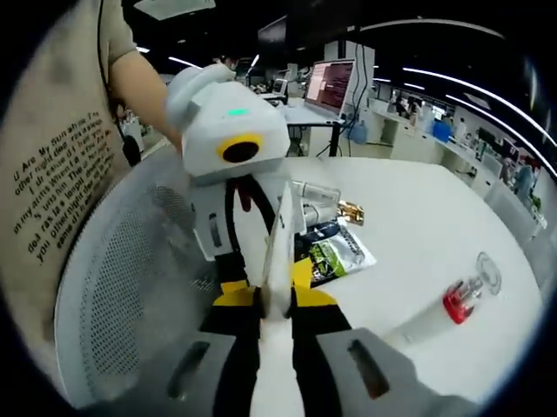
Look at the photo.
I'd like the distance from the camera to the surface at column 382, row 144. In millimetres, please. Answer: around 3168 millimetres
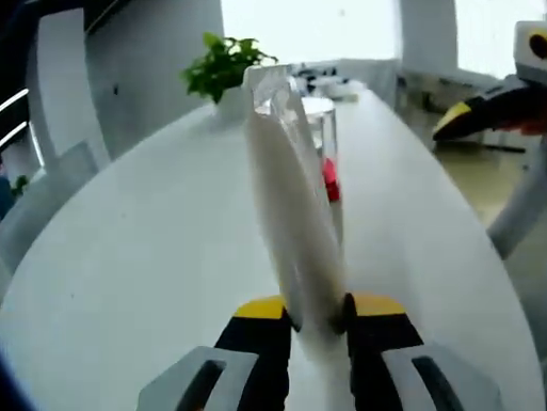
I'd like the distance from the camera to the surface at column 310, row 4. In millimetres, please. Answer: around 1426 millimetres
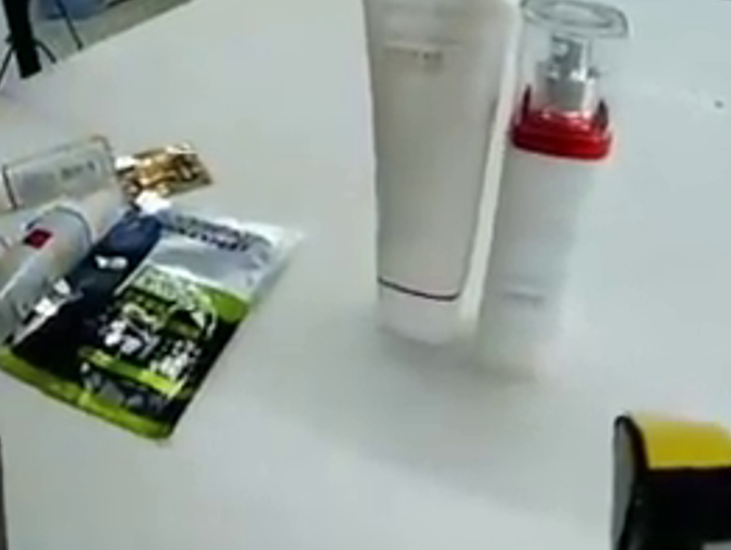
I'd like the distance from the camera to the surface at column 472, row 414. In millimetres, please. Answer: around 256 millimetres
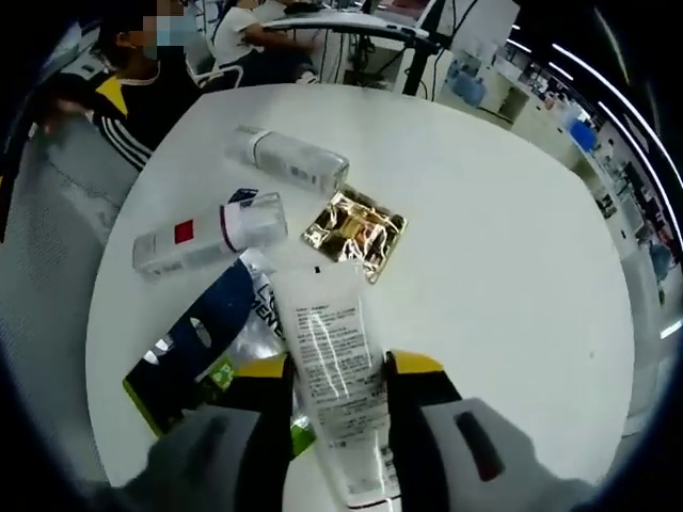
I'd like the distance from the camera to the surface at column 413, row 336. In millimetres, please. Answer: around 137 millimetres
